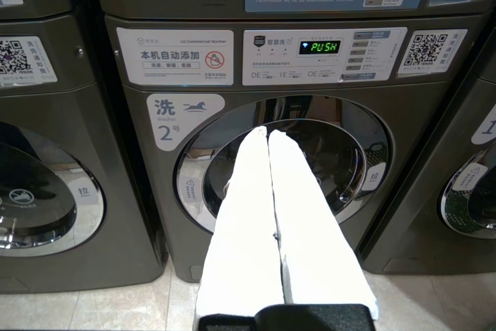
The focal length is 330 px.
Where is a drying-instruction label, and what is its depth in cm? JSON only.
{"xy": [173, 57], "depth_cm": 56.2}
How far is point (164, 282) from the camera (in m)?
1.236
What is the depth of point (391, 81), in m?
0.633
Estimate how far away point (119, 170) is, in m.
0.804
